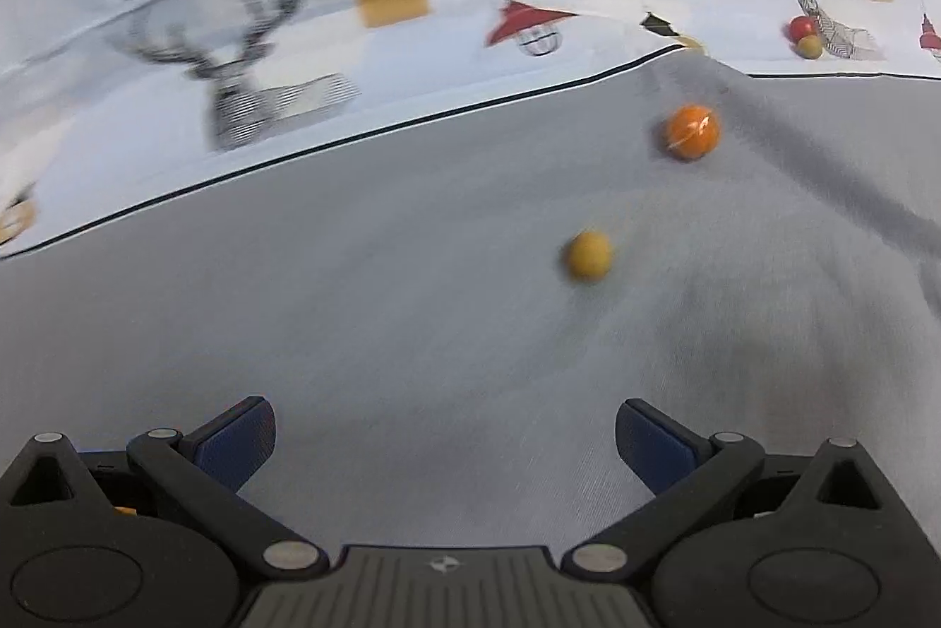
Check whether the width of the small yellow fruit at (x=591, y=251) is under 0.05 m. Answer in JSON.
Answer: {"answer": true}
What's the z-distance of the grey cloth at (x=799, y=286) from the camera? [meters] Answer in JSON.
Answer: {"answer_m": 0.275}
How much distance lies between the small yellow fruit at (x=591, y=251) and the grey cloth at (x=799, y=286), point to point? [meters] Answer in JSON.
Answer: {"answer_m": 0.142}
Estimate the camera's range to the small yellow fruit at (x=591, y=251). [meters] Answer in JSON.
Answer: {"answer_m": 0.282}
